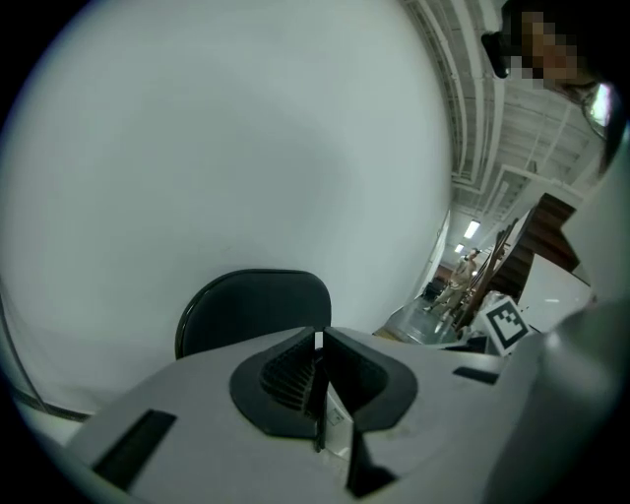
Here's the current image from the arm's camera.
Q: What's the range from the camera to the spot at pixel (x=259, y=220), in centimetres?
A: About 29.2 cm.
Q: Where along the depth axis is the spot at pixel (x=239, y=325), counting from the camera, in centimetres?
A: About 27.3 cm.
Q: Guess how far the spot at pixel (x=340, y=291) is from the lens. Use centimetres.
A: About 62.4 cm.
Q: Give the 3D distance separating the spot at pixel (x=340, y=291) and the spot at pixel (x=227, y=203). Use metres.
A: About 0.529 m.
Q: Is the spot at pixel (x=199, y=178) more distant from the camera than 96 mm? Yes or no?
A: Yes.
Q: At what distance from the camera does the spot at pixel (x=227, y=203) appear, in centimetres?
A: About 23.9 cm.
